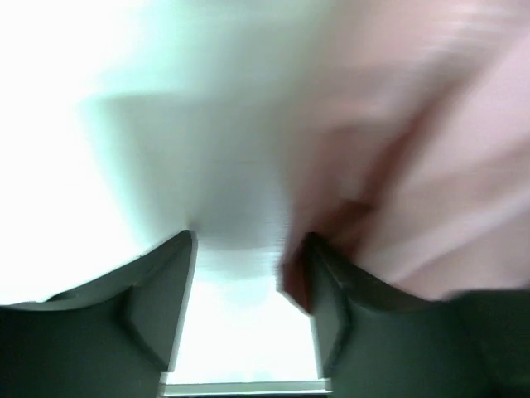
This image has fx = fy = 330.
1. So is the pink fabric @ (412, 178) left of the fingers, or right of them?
right
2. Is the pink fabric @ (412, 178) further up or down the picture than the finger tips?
up
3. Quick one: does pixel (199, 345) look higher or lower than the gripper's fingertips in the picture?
lower
